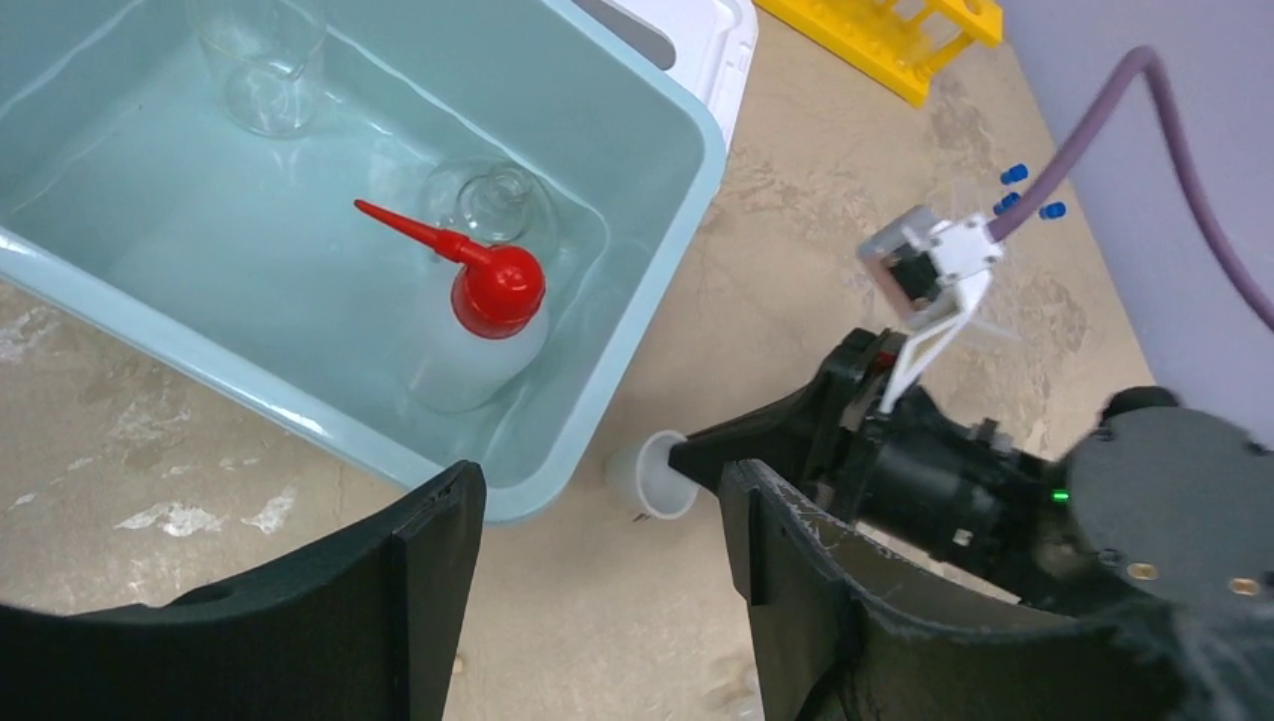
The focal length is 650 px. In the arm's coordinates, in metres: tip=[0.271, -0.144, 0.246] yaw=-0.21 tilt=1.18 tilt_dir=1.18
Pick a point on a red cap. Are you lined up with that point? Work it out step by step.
Red cap: pixel (498, 292)
Where the gripper would land if lowered straight down: (523, 508)
Gap right in the picture ~ -0.015 m
Gap up in the picture ~ 0.077 m
Picture right, in the arm's axes = (cos(yaw), sin(yaw)) = (cos(-0.21), sin(-0.21)) = (0.978, -0.208)
Picture up, in the arm's axes = (-sin(yaw), cos(yaw)) = (0.208, 0.978)
Move = gap right * picture right + gap up * picture up = -0.015 * (0.978, -0.208) + 0.077 * (0.208, 0.978) = (0.001, 0.078) m
Goal = tip + move = (0.271, -0.144) + (0.001, 0.078) = (0.272, -0.066) m
Length of the move = sqrt(0.001**2 + 0.078**2) = 0.078 m
Lined up (within 0.02 m)? 0.078 >= 0.02, so no
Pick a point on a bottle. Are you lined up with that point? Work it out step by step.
Bottle: pixel (480, 331)
Where the gripper would land if lowered straight down: (523, 508)
Gap right in the picture ~ -0.017 m
Gap up in the picture ~ 0.070 m
Picture right, in the arm's axes = (cos(yaw), sin(yaw)) = (cos(-0.21), sin(-0.21)) = (0.978, -0.208)
Picture up, in the arm's axes = (-sin(yaw), cos(yaw)) = (0.208, 0.978)
Move = gap right * picture right + gap up * picture up = -0.017 * (0.978, -0.208) + 0.070 * (0.208, 0.978) = (-0.002, 0.072) m
Goal = tip + move = (0.271, -0.144) + (-0.002, 0.072) = (0.269, -0.072) m
Length of the move = sqrt((-0.002)**2 + 0.072**2) = 0.072 m
Lined up (within 0.02 m)? 0.072 >= 0.02, so no
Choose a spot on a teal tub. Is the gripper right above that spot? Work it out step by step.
Teal tub: pixel (184, 229)
Where the gripper would land if lowered straight down: (523, 508)
Gap right in the picture ~ -0.154 m
Gap up in the picture ~ 0.144 m
Picture right, in the arm's axes = (cos(yaw), sin(yaw)) = (cos(-0.21), sin(-0.21)) = (0.978, -0.208)
Picture up, in the arm's axes = (-sin(yaw), cos(yaw)) = (0.208, 0.978)
Move = gap right * picture right + gap up * picture up = -0.154 * (0.978, -0.208) + 0.144 * (0.208, 0.978) = (-0.121, 0.173) m
Goal = tip + move = (0.271, -0.144) + (-0.121, 0.173) = (0.150, 0.029) m
Length of the move = sqrt((-0.121)**2 + 0.173**2) = 0.211 m
Lined up (within 0.02 m)? 0.211 >= 0.02, so no
